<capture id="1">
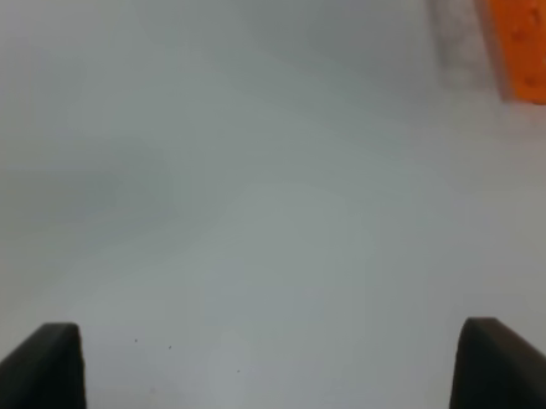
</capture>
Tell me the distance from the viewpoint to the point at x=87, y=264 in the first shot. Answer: 37.7 centimeters
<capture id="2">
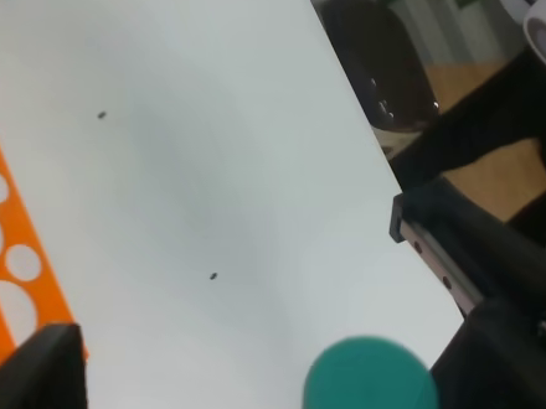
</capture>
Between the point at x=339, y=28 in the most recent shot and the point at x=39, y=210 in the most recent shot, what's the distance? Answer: 101.9 centimeters
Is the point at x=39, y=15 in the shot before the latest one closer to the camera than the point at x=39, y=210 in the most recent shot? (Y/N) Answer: N
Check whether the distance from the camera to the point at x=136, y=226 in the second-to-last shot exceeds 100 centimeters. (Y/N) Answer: N
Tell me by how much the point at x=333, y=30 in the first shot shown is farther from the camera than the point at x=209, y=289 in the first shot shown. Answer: 12.0 centimeters
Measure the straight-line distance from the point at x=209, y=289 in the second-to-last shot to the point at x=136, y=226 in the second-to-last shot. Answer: 5.4 centimeters
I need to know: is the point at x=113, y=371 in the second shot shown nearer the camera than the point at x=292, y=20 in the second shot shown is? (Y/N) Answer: Y
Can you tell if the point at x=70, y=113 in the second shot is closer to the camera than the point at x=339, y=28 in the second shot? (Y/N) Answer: Y
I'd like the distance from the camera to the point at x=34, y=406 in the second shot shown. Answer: 10.9 centimeters
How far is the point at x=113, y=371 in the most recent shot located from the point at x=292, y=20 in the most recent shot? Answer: 38.3 centimeters
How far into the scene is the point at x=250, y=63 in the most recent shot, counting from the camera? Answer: 59.0 centimeters
